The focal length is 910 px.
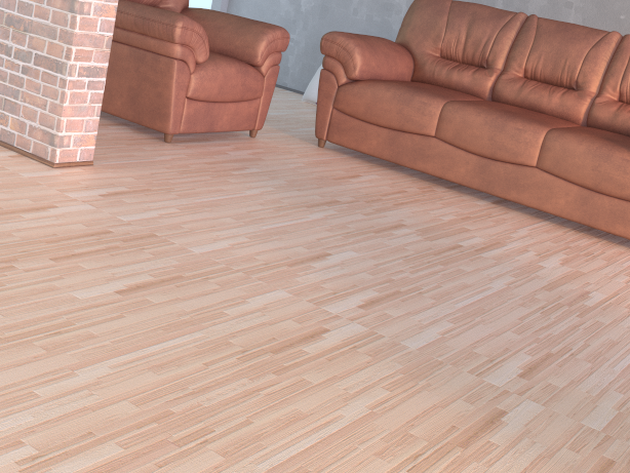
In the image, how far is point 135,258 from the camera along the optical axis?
9.02 feet

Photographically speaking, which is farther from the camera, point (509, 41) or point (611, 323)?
point (509, 41)

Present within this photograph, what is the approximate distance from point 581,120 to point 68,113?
278 centimetres

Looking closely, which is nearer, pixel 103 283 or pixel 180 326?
pixel 180 326

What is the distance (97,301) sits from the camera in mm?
2377

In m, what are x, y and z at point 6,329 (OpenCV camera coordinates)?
(-0.71, 0.22, 2.10)

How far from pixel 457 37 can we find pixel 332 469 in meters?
3.94

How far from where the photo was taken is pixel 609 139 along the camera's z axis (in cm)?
441

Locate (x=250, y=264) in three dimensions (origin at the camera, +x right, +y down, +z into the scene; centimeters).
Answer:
(-21, 9, 292)

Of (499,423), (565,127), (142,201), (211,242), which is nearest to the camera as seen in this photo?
(499,423)

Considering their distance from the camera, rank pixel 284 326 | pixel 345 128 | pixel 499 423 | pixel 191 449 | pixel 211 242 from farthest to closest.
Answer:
1. pixel 345 128
2. pixel 211 242
3. pixel 284 326
4. pixel 499 423
5. pixel 191 449

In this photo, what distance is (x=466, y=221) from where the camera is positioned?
4.14 meters

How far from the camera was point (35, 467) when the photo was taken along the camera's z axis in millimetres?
1618

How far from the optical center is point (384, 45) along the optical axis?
5244mm

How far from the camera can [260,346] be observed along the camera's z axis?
7.63ft

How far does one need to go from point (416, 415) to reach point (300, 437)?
1.13 feet

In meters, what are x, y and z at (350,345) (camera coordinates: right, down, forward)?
(0.09, 0.29, 2.46)

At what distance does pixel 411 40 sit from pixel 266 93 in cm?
110

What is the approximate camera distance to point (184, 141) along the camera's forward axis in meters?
4.53

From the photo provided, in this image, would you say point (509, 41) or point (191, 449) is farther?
point (509, 41)

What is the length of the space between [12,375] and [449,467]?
36.7 inches

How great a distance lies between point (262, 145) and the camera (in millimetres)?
4850

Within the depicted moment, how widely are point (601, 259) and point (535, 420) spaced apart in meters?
1.91
